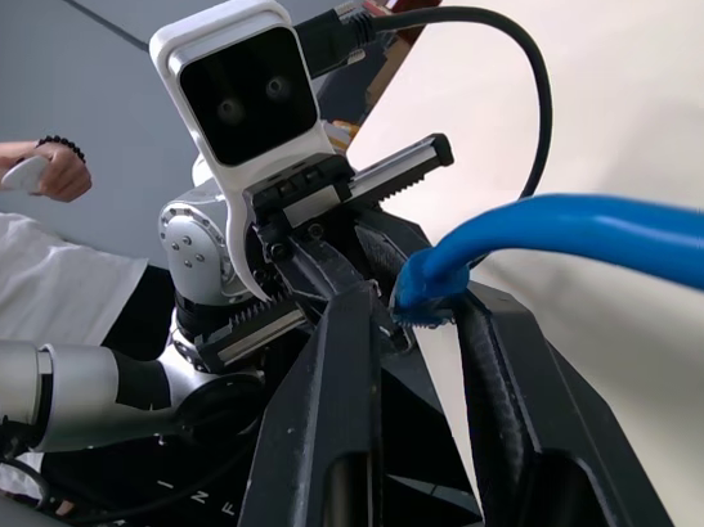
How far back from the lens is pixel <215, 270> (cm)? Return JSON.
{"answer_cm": 25.3}
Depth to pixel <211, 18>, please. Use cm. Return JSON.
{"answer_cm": 14.7}
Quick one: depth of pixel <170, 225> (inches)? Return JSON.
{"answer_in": 9.8}
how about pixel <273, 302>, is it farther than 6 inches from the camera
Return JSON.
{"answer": true}
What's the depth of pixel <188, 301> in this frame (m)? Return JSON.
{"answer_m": 0.270}
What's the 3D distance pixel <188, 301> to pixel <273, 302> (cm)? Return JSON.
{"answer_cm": 7.6}
